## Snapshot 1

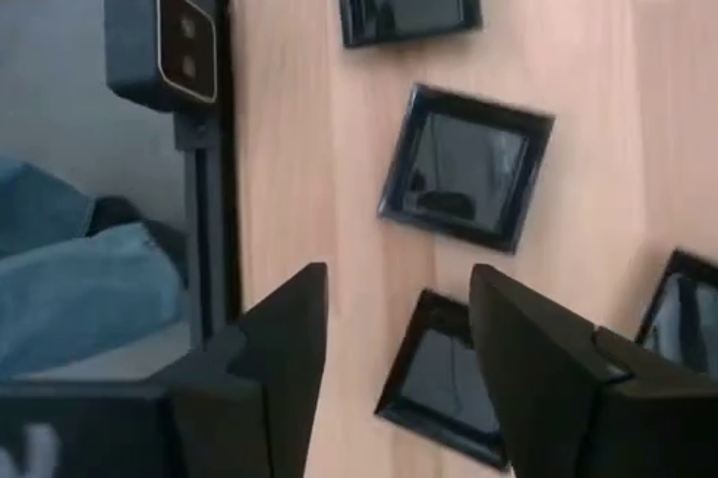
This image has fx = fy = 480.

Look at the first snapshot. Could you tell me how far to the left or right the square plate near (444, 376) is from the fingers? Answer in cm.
right 2.7
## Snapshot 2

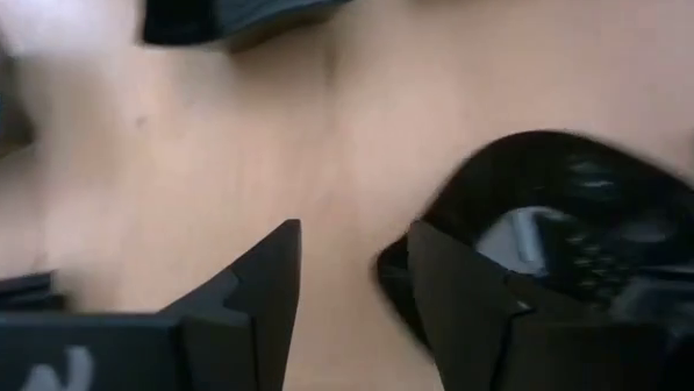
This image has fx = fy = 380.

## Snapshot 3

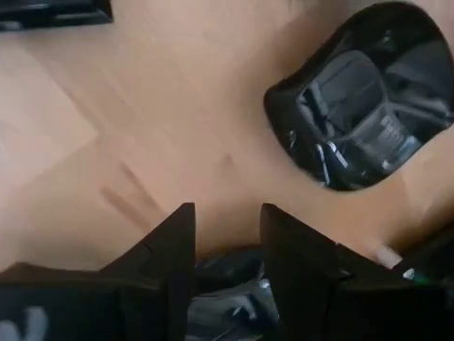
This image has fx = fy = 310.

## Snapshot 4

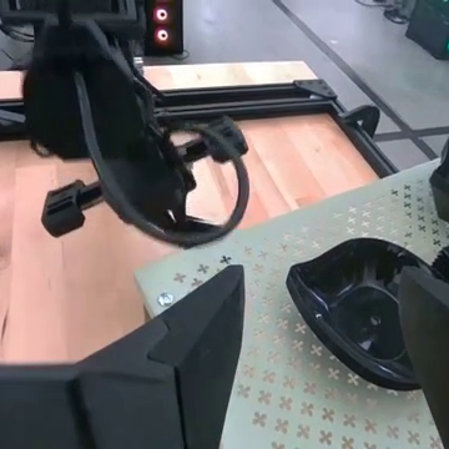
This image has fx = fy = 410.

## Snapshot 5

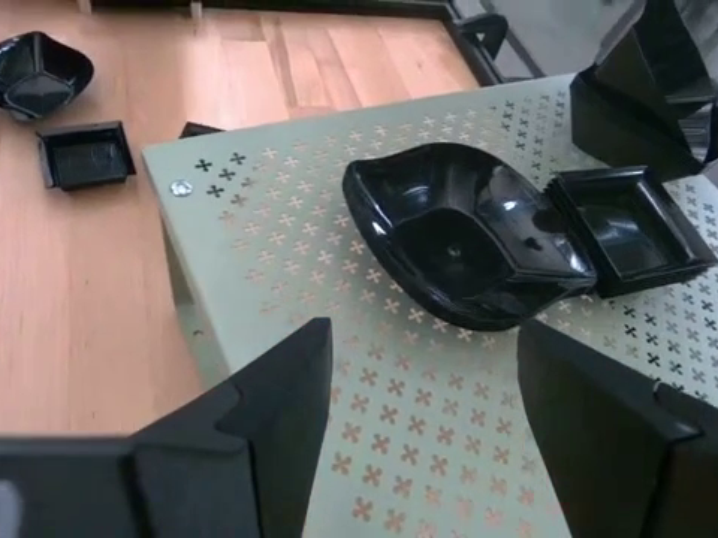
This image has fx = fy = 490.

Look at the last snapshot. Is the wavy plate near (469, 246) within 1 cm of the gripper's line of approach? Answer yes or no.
No.
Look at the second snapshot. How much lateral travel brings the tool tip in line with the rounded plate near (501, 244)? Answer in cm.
right 4.5
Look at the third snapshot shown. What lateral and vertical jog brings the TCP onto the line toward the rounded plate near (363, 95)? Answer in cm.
right 5.9; up 4.0
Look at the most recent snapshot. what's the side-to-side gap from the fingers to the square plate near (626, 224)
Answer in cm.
right 11.3
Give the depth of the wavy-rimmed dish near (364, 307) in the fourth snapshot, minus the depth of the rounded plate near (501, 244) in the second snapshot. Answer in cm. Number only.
12.3
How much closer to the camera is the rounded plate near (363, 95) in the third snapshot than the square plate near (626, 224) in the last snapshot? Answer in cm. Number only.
10.7
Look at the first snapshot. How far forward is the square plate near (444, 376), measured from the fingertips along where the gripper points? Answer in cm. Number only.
7.9
